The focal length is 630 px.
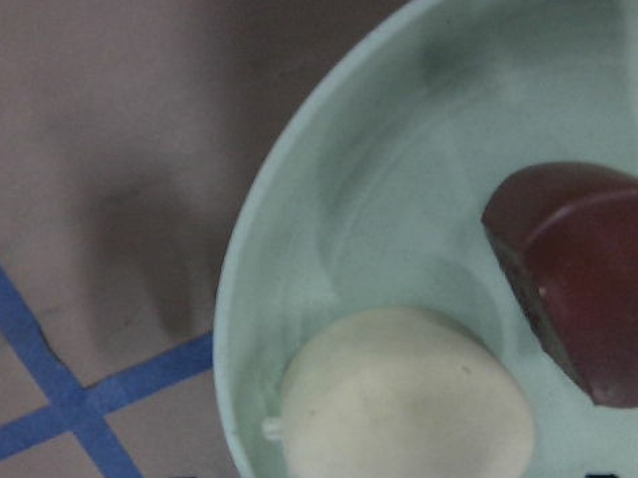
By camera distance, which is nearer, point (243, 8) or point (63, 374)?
point (243, 8)

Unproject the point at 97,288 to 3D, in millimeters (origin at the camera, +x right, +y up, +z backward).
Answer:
(-58, -13, -167)

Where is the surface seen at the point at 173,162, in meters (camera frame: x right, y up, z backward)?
(-0.036, 0.019, -0.158)

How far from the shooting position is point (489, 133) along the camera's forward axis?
0.16m

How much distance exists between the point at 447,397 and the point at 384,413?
1.5 cm

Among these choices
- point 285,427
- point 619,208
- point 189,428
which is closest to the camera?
point 619,208

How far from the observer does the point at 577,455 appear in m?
0.20

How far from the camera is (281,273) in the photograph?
158 mm

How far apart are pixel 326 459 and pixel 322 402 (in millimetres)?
13

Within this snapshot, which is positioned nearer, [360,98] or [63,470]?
[360,98]

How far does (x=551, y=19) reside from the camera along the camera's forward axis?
14.9cm

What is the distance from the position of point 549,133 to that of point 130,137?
10.6 centimetres

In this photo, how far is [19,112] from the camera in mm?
151

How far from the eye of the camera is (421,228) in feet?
0.55

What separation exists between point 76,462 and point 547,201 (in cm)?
14.9

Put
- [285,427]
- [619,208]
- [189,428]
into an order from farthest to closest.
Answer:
[189,428], [285,427], [619,208]

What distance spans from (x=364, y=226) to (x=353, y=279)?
0.60 inches

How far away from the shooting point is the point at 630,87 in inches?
6.33

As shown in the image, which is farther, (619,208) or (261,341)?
(261,341)

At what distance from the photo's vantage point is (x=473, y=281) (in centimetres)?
17.5

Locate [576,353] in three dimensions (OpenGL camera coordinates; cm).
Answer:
(6.1, -2.7, -14.6)

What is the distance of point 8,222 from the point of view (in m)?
0.16

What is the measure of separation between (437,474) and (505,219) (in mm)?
64
